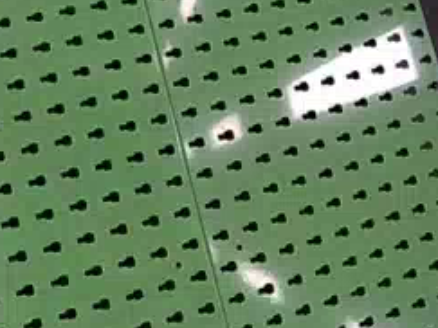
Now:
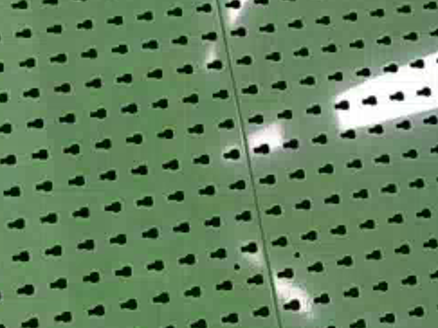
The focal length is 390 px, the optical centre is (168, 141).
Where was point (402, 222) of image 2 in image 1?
[340, 205]
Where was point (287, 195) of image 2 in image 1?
[225, 187]
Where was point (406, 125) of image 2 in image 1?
[338, 109]
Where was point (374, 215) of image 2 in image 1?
[312, 200]
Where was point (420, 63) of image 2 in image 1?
[348, 47]
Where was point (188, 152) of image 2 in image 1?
[121, 150]
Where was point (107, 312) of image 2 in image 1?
[45, 326]
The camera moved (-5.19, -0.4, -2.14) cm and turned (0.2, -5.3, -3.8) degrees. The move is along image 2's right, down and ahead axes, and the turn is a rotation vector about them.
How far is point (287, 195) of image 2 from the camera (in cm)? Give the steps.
Same point in image 1: (225, 187)
Lens distortion: small
With the camera's turn undone = (225, 187) rotated by (-0.2, 5.3, 3.8) degrees = (259, 194)
Parallax in x = 259 - 287 = -28 px
Pixels from centre = 259 - 168 = 91 px
Depth = (focal length * move right - pixels from centre * move ahead) / parallax = (390 * (-5.19) - 91 * (-2.14)) / (-28) = (-2024.1 - (-194.74)) / (-28) = -1829.36 / (-28) = 65.3 cm
